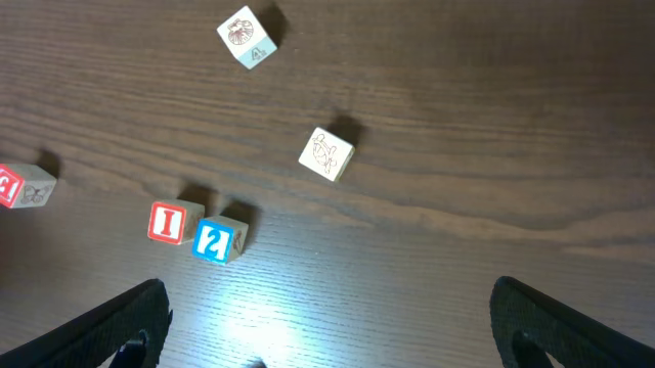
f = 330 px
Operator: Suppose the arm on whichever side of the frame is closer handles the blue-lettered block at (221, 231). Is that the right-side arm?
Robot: No
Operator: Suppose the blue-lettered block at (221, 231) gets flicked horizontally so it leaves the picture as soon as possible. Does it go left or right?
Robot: Left
